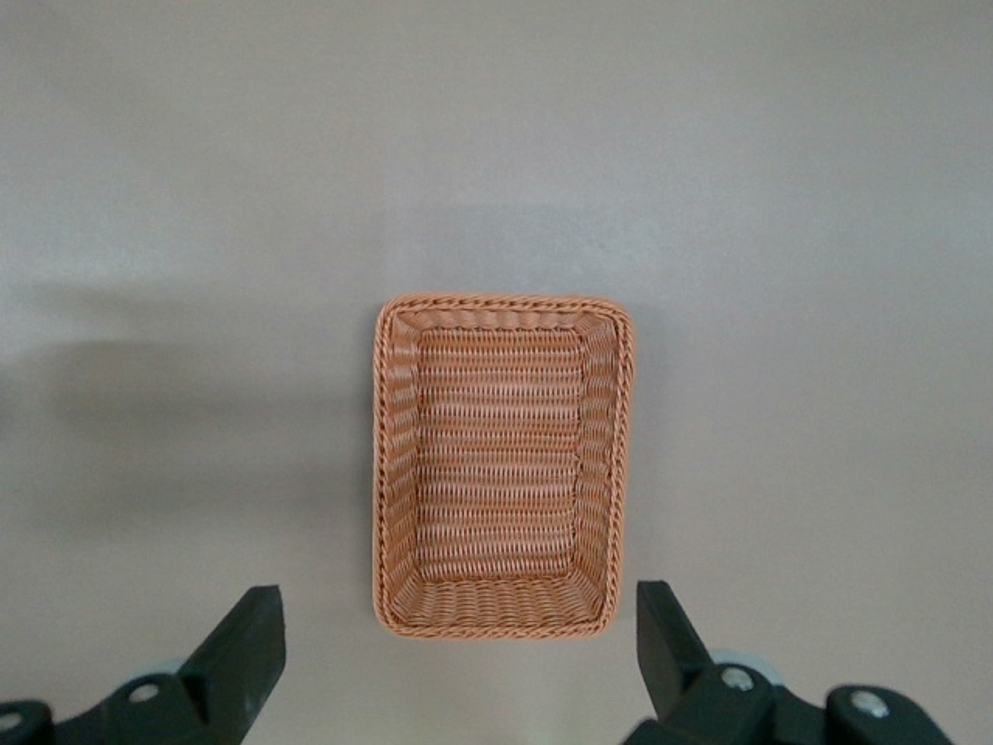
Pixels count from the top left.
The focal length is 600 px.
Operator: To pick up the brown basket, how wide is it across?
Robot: 9.5 inches
